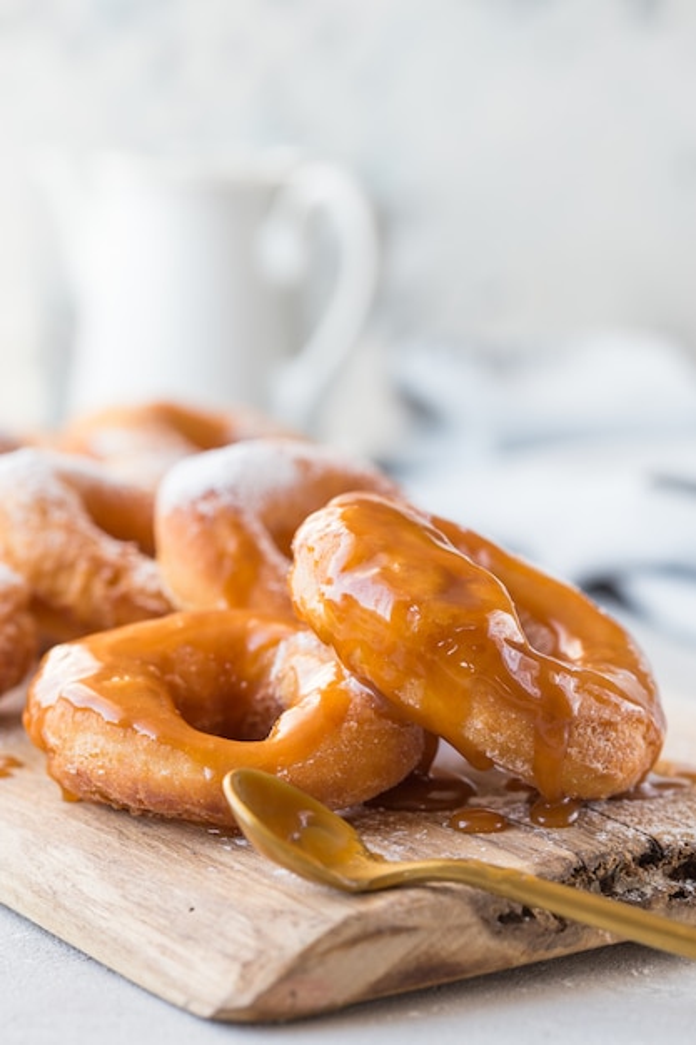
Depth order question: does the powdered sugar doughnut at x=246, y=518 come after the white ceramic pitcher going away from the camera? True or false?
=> False
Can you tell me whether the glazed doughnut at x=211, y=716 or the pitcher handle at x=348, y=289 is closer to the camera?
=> The glazed doughnut
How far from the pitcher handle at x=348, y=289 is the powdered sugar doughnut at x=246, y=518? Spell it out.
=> Thirty-four centimetres
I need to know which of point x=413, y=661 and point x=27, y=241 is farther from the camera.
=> Point x=27, y=241
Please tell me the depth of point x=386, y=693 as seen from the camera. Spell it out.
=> Fifty-four centimetres
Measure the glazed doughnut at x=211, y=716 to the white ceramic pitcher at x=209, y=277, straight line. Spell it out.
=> Thirty-nine centimetres
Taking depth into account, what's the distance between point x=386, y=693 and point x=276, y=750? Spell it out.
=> Three centimetres
